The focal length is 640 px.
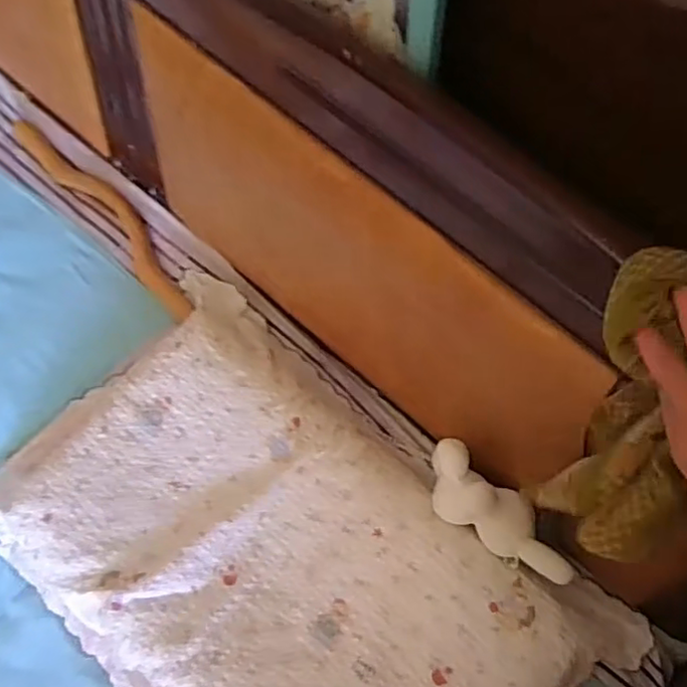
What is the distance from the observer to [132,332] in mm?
875

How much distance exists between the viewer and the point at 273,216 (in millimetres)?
702

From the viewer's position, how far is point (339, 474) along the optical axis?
67.1 cm

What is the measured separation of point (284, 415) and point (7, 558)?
0.369m

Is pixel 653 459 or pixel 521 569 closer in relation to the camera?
pixel 653 459

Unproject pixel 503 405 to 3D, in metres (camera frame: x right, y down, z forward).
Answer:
(0.156, 0.061, 0.597)

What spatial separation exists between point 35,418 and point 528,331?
2.015 ft

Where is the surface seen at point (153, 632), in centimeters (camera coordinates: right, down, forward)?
(-18.8, 29.1, 62.9)

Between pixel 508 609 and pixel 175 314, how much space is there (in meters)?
0.549

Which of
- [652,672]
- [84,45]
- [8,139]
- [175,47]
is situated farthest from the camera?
[8,139]

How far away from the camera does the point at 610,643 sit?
1.945 feet

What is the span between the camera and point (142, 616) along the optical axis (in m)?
0.636

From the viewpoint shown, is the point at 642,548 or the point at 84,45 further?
the point at 84,45

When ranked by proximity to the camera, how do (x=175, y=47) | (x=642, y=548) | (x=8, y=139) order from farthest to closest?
(x=8, y=139), (x=175, y=47), (x=642, y=548)

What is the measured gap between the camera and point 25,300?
911mm

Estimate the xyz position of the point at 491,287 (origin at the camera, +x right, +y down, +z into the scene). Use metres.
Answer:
(0.132, -0.047, 0.562)

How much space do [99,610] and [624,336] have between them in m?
0.572

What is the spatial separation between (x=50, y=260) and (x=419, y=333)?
1.806 feet

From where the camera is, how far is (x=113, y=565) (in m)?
0.673

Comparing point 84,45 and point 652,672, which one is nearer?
point 652,672

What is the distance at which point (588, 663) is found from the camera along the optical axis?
58.1 cm

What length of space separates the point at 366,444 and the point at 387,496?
74 millimetres

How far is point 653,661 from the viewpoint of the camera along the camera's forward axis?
586 mm
